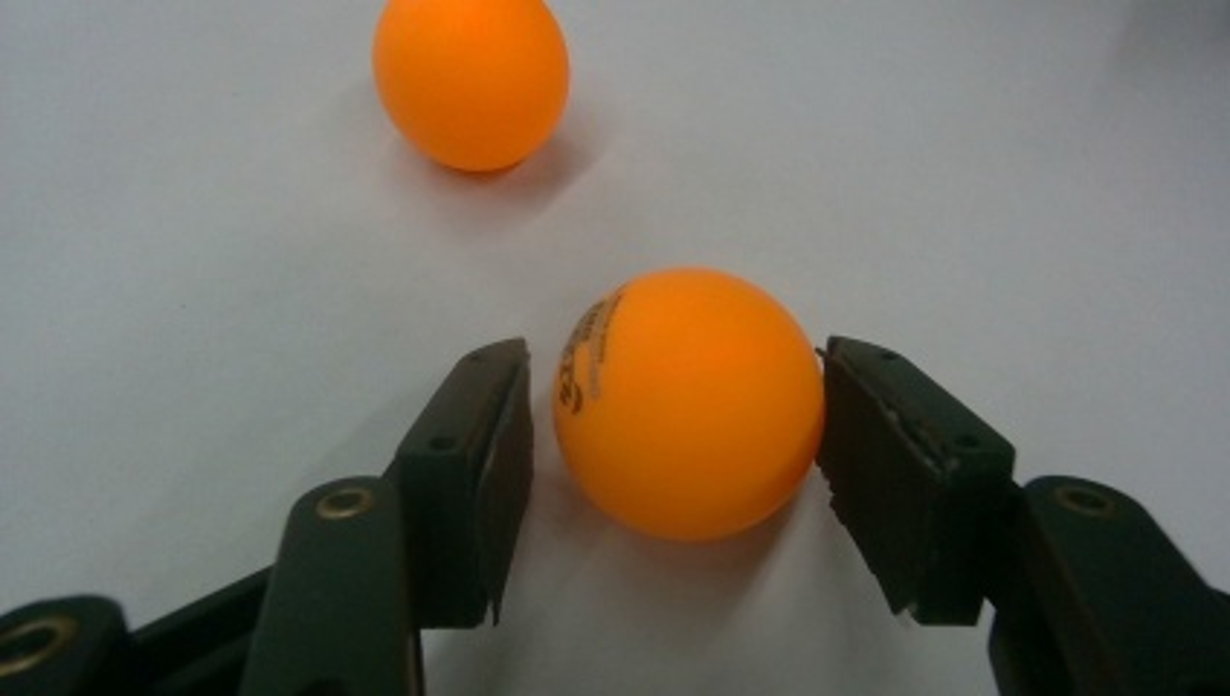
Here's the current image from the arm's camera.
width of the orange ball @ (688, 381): 3.2 cm
